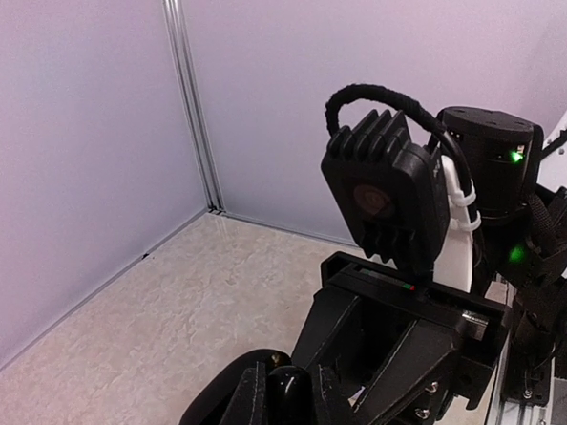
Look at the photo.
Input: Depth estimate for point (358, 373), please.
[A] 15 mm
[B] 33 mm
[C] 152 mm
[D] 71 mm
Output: [C]
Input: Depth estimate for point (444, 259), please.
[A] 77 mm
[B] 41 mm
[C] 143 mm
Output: [C]
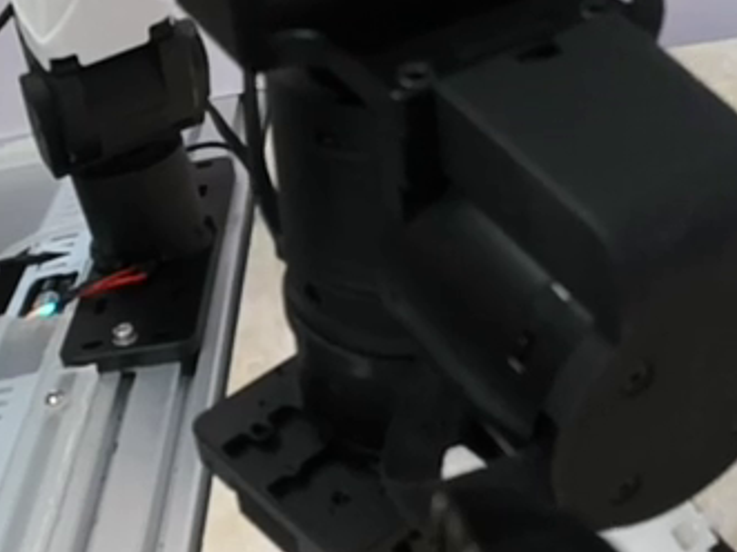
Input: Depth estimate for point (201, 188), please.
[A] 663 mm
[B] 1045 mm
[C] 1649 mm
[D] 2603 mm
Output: [A]
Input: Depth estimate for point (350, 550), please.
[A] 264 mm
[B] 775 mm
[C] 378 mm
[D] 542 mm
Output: [A]
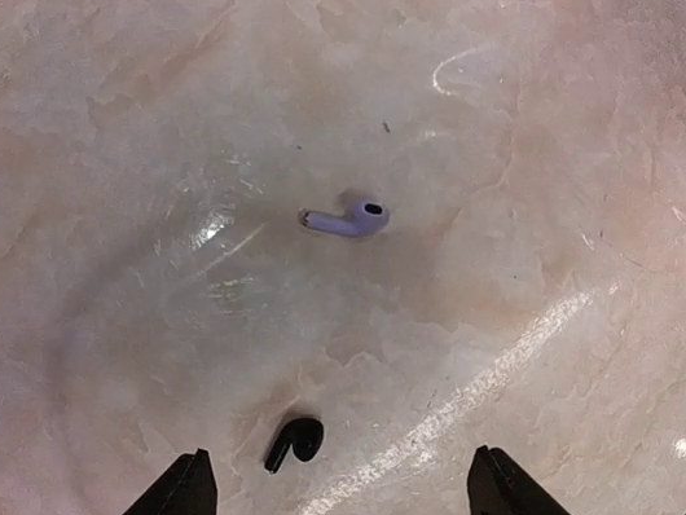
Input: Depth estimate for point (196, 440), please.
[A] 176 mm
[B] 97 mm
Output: [A]
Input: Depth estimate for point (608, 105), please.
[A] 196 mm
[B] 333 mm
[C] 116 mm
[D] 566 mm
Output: [A]
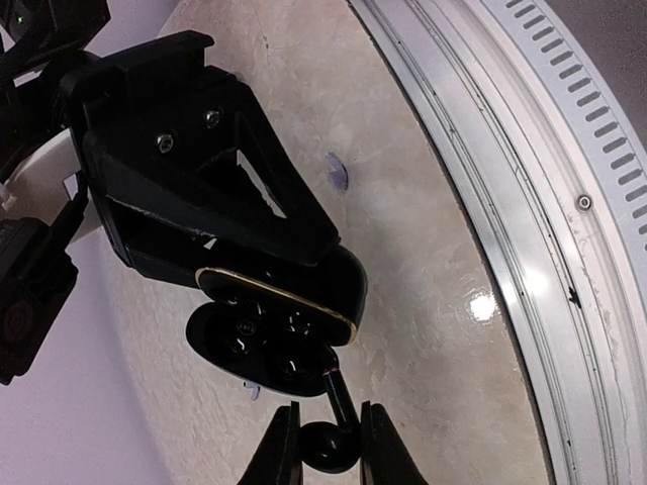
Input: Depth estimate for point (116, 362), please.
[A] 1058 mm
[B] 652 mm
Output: [B]
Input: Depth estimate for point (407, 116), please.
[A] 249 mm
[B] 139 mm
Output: [A]
